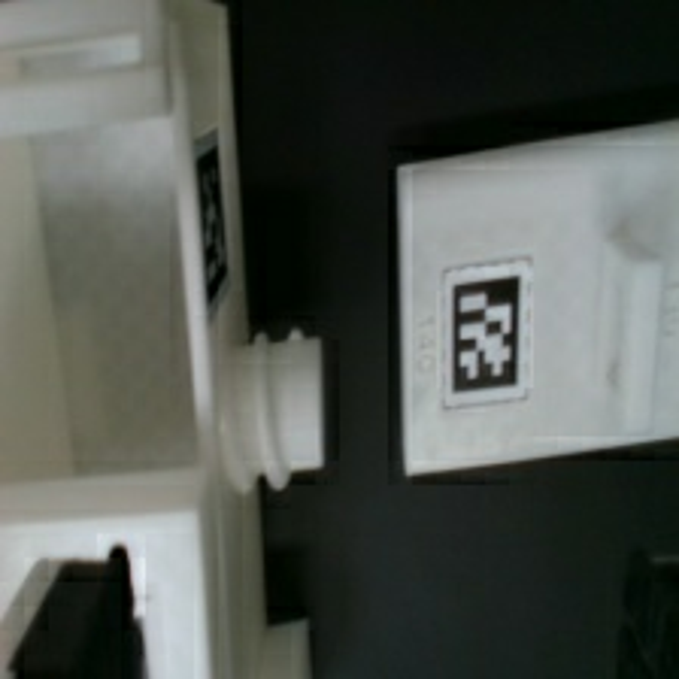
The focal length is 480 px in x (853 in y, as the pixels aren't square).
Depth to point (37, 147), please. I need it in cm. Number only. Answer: 14.6
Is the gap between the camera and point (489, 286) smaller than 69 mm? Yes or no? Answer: No.
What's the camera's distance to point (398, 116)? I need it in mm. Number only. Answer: 148
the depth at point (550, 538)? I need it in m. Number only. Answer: 0.173
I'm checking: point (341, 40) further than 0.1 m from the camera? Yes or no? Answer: Yes.
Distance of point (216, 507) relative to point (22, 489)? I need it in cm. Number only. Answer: 4.6
